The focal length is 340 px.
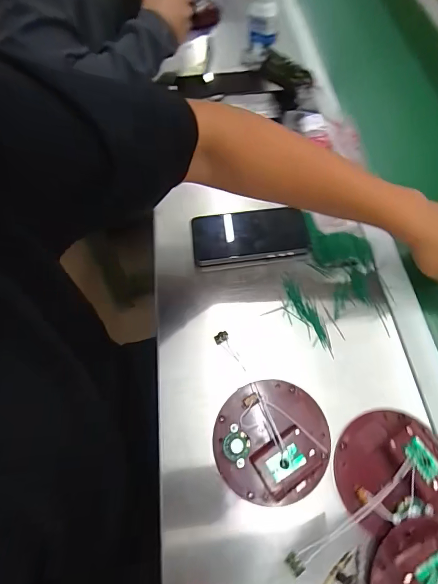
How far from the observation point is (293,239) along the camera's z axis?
459 mm

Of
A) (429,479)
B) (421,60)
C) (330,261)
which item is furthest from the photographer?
(421,60)

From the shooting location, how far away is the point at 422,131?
1410mm

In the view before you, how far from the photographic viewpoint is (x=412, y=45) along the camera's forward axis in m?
1.113

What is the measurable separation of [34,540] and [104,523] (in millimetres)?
56

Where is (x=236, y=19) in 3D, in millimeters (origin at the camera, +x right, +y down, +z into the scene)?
(48, -571, 707)

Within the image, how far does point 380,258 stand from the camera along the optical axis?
45.3cm

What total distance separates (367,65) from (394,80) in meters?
0.118

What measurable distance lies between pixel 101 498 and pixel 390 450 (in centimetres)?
29.0

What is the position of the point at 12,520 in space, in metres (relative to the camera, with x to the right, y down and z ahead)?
(-0.177, 0.202, 0.323)

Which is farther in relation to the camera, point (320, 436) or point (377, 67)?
point (377, 67)

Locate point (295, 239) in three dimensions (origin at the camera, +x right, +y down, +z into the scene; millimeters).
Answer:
(113, -74, 459)

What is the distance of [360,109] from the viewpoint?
4.661 ft

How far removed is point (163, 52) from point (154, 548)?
74.8 centimetres

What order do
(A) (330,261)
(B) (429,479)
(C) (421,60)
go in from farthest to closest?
(C) (421,60) → (A) (330,261) → (B) (429,479)

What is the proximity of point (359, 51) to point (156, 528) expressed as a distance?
5.018ft

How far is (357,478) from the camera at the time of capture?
0.325 metres

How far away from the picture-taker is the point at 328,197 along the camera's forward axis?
0.349 m

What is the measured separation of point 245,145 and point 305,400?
27.4 centimetres

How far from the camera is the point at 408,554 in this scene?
28.0 centimetres

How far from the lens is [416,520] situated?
0.983ft

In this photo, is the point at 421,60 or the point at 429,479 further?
the point at 421,60
